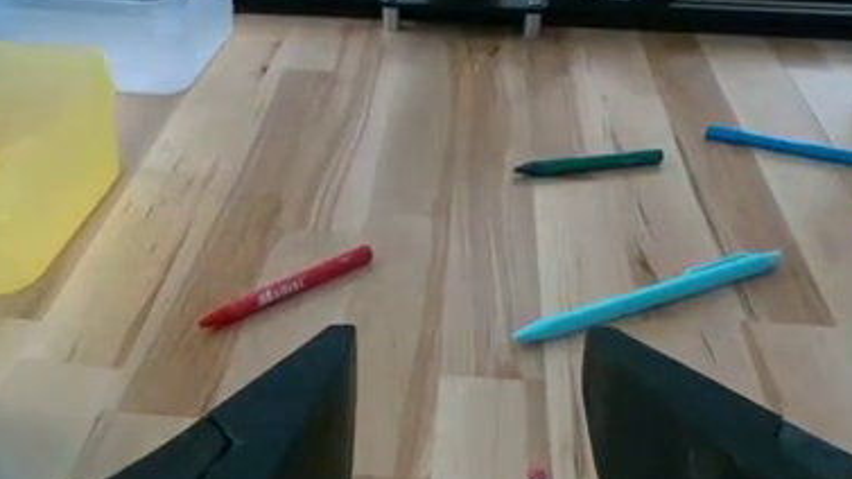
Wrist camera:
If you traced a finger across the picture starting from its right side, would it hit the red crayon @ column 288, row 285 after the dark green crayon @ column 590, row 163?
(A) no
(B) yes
B
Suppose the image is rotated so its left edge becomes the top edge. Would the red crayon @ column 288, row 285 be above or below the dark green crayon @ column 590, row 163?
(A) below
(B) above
B
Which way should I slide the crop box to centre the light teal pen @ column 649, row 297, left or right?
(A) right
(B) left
A
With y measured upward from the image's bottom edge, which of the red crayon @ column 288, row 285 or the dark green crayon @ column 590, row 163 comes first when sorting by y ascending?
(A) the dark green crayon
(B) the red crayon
B
